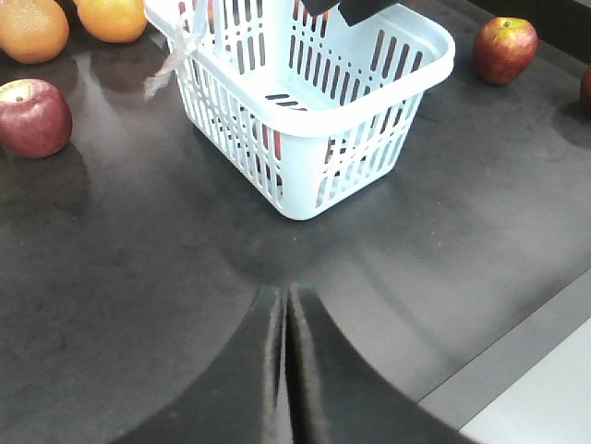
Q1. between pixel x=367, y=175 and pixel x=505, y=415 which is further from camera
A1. Pixel x=367, y=175.

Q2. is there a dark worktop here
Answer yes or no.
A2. Yes.

